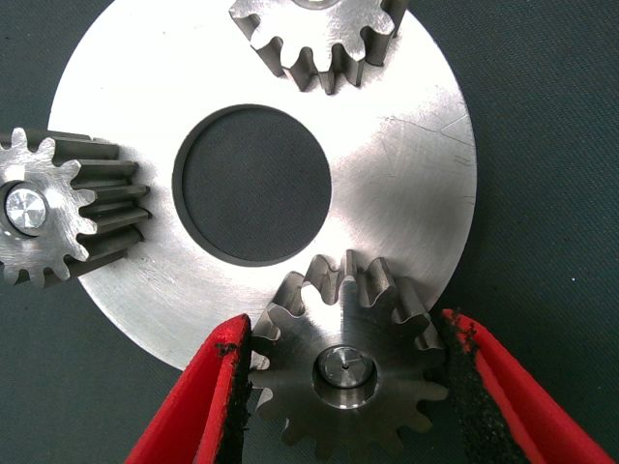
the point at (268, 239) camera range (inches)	4.9
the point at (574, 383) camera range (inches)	4.9
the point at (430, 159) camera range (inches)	4.4
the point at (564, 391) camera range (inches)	4.9
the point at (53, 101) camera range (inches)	4.6
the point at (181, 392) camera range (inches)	2.6
